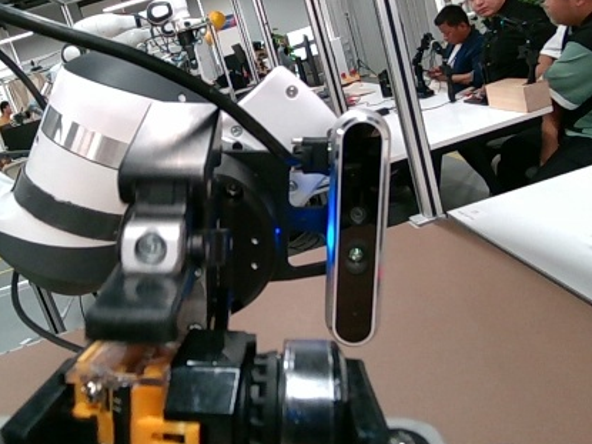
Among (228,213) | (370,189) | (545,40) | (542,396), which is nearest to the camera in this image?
(370,189)

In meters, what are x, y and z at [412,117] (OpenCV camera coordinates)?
(0.248, -0.224, 1.188)

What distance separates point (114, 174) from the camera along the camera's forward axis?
273 millimetres

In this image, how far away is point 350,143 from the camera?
22.2 centimetres

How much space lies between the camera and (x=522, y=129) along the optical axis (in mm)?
1976

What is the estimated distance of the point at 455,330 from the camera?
0.853 m

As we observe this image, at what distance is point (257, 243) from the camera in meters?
0.259

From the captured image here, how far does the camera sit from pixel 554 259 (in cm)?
97.1

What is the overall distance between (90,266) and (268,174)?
0.381 ft

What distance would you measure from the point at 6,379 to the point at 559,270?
1.035m

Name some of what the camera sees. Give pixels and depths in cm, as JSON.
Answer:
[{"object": "switch", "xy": [223, 409], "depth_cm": 12.6}]

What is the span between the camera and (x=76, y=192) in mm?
276

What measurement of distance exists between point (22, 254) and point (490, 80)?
2.144 metres

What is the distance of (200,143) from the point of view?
0.179 meters

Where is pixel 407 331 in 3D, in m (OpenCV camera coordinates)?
(0.169, 0.168, 0.880)

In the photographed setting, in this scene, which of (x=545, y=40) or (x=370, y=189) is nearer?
(x=370, y=189)

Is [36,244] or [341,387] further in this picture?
[36,244]

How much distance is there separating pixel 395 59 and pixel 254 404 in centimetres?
110.2
